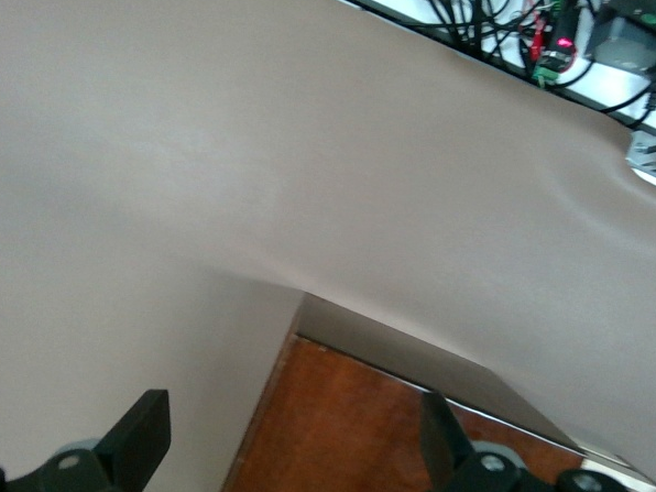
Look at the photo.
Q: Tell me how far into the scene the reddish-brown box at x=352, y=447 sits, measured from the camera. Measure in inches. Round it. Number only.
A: 13
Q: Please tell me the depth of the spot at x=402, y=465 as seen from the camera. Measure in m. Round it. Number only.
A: 0.34
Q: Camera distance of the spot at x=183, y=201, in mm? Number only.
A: 541
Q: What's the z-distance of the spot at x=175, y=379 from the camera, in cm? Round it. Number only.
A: 55
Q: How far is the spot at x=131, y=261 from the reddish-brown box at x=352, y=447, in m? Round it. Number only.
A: 0.37
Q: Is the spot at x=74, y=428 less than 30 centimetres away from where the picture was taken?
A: no
